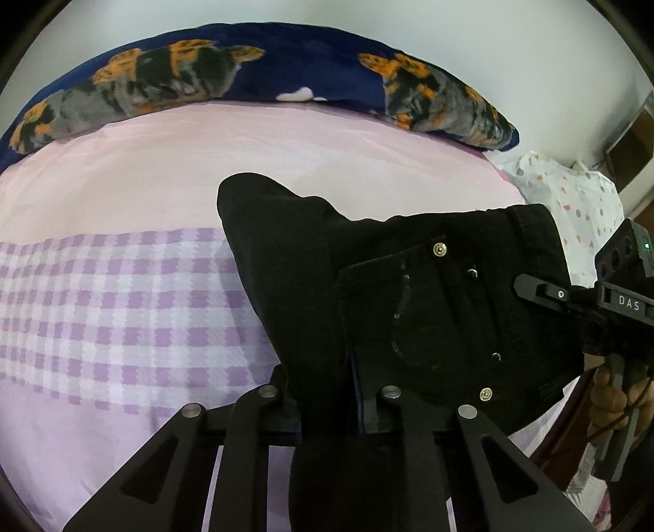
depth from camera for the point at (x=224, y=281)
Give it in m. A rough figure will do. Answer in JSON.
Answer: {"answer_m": 0.17}
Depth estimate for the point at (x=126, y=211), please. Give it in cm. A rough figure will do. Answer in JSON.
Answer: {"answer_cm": 16}
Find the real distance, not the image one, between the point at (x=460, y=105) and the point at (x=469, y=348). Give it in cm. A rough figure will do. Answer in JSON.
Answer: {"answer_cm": 43}
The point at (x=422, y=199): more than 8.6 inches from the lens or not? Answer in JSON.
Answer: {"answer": true}
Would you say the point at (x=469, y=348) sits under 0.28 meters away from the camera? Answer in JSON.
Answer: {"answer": true}
